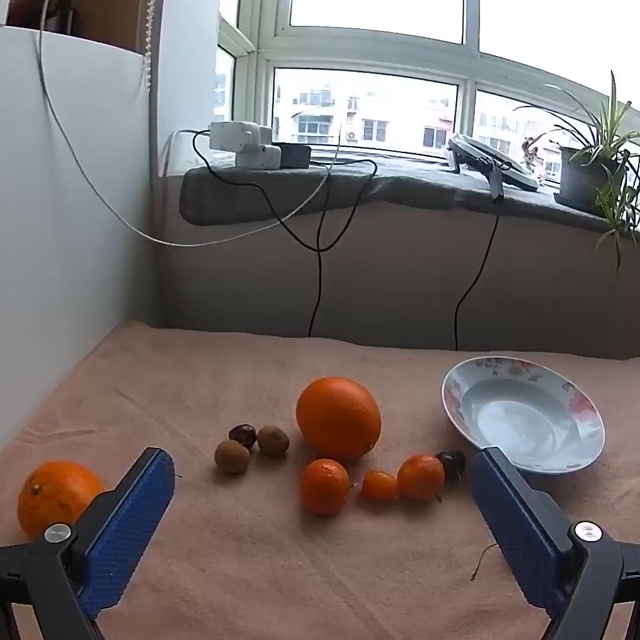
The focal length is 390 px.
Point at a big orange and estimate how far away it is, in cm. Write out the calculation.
Location: (338, 417)
Edges: (296, 418), (380, 418)
Span in the image = 380 - 296 = 84 px
Physical span ≈ 6.8 cm
Depth = focal length × physical span / span in the image = 390 × 6.8 / 84 = 31.6 cm
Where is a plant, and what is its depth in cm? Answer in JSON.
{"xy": [622, 201], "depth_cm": 41.8}
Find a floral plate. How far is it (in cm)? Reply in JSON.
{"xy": [506, 403], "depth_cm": 38.3}
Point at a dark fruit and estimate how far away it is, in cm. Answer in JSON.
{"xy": [244, 434], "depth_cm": 32.0}
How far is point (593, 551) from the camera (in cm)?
5.8
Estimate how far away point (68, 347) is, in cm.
37.4
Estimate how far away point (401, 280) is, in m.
0.58
